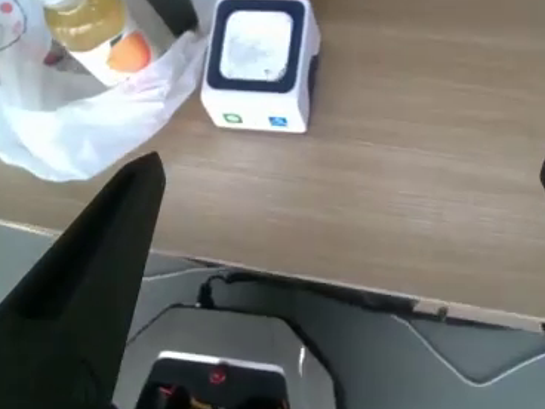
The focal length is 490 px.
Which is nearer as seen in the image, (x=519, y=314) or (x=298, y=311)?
(x=519, y=314)

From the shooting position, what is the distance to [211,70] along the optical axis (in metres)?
0.440

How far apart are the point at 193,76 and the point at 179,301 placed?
0.791 meters

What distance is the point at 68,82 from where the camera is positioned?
0.516 metres

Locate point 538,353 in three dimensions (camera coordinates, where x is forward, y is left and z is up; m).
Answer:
(1.094, -0.626, -0.351)

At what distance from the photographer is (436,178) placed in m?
0.430

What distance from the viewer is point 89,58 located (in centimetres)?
42.3

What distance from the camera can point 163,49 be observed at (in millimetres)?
516

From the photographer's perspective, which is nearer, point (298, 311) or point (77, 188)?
point (77, 188)

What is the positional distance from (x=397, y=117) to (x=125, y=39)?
10.13 inches

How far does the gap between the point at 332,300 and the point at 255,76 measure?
84.3 cm

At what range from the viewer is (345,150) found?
0.454 meters

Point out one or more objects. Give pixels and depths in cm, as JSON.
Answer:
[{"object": "scanner", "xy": [259, 61], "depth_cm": 43.1}]

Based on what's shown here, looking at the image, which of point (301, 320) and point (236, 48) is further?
point (301, 320)

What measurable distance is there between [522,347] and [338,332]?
437mm

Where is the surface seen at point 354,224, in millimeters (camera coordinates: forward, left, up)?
(434, -75, -18)

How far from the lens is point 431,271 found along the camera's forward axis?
0.410m

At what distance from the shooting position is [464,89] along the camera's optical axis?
0.448 metres
